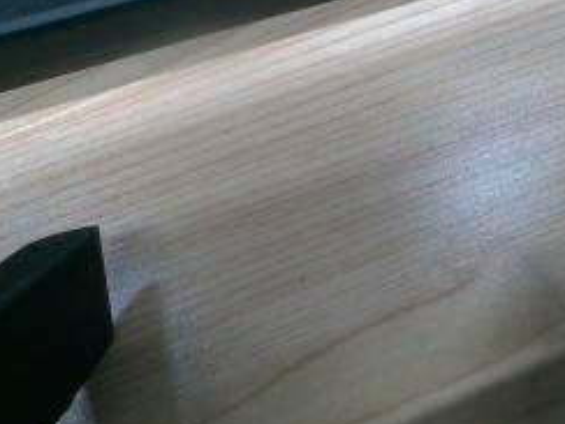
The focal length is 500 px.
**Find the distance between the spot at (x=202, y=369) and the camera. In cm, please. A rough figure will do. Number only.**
12

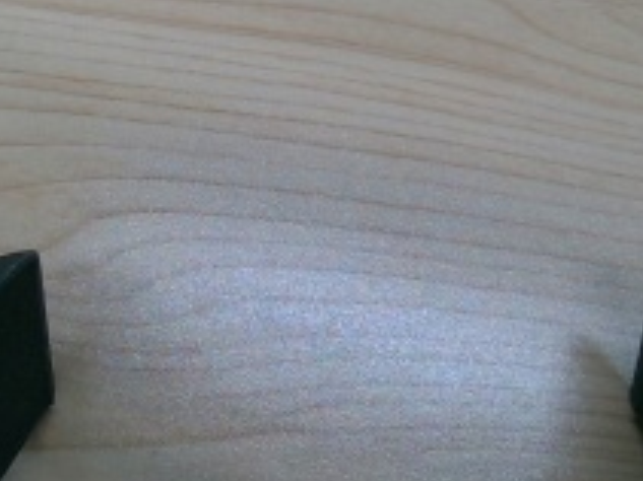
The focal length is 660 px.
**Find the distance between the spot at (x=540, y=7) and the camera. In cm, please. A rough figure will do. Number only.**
10

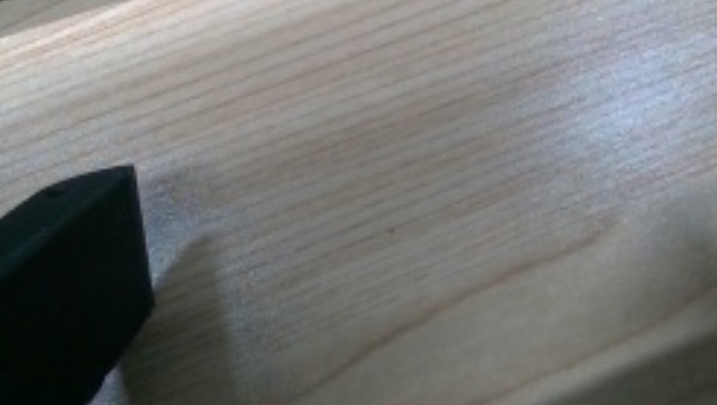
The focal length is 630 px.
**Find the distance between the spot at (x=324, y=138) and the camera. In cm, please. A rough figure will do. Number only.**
14

